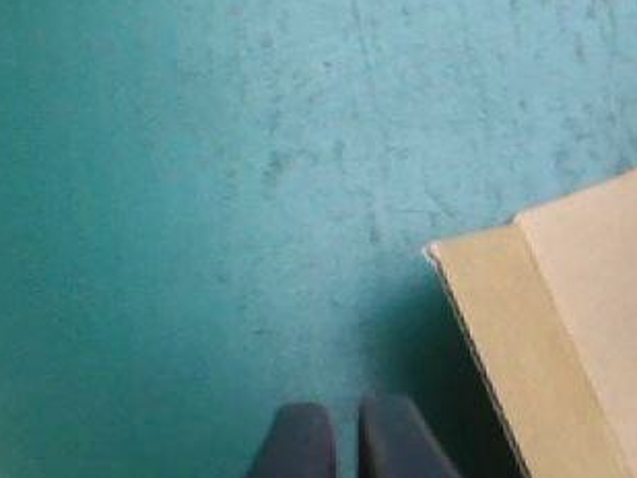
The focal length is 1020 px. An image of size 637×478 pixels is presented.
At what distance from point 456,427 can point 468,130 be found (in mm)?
84

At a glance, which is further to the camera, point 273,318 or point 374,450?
point 273,318

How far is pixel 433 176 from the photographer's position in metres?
0.29

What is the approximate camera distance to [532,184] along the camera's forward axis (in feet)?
0.96

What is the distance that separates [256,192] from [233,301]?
3.1cm

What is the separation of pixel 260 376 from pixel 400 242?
0.05 metres

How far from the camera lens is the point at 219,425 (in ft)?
0.90

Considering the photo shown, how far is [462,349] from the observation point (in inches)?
11.14

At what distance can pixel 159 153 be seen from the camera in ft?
0.94

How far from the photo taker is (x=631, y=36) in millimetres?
300

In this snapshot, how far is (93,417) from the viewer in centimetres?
27.4

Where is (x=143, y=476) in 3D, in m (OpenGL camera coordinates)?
(-0.046, -0.063, -0.272)

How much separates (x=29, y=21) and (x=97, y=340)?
9.3cm

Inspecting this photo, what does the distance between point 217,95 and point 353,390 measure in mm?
91

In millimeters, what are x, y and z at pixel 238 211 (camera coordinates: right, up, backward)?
(-22, 8, -284)

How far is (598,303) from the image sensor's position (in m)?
0.28

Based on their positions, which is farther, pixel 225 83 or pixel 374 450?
pixel 225 83

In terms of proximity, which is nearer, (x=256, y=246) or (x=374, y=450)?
(x=374, y=450)

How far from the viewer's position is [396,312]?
283 mm

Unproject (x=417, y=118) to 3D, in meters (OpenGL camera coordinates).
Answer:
(0.029, 0.035, -0.292)

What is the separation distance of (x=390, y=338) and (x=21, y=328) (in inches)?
3.92
